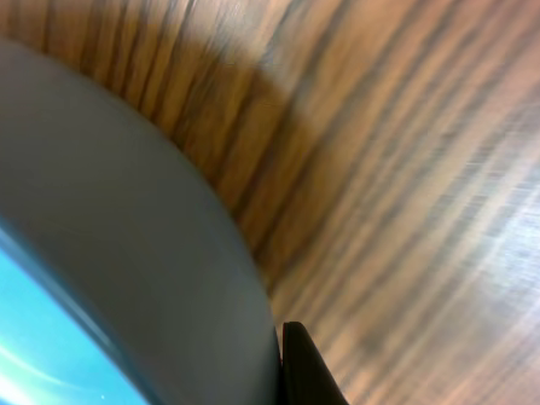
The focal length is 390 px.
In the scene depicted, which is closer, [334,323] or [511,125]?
[511,125]

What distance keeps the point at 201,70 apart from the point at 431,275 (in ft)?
0.26

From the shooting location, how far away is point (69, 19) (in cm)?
9.5

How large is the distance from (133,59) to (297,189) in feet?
0.17

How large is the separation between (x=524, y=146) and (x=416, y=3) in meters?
0.04

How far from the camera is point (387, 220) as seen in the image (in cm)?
10.0

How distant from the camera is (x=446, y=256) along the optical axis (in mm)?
101

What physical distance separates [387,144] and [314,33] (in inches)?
1.19

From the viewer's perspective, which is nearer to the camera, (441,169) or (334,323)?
(441,169)

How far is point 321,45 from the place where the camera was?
0.286 ft

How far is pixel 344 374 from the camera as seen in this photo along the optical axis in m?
0.12

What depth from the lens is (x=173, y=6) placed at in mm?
90

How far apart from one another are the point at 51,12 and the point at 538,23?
110 mm

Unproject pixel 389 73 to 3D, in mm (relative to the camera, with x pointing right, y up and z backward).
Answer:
(27, 29, -87)

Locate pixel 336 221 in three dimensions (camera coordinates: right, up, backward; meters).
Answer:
(0.017, -0.005, -0.102)

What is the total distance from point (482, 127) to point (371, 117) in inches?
0.96

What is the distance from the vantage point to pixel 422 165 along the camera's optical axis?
0.09 m

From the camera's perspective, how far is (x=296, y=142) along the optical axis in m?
0.10

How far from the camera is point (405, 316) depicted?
4.31 inches

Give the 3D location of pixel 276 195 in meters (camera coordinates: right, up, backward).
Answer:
(0.002, 0.002, -0.103)
